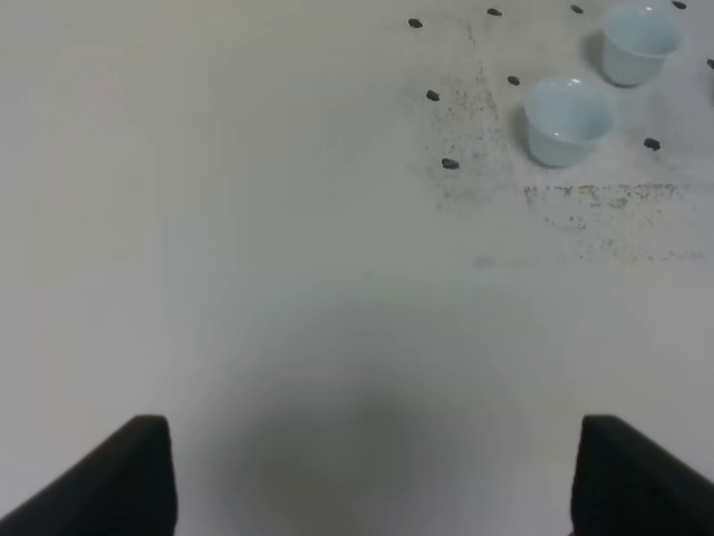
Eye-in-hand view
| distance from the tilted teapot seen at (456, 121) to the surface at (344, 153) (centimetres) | No tilted teapot visible. |
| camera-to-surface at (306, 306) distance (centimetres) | 36.3 |
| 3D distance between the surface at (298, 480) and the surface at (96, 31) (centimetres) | 34.4 |
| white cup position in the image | (642, 39) |
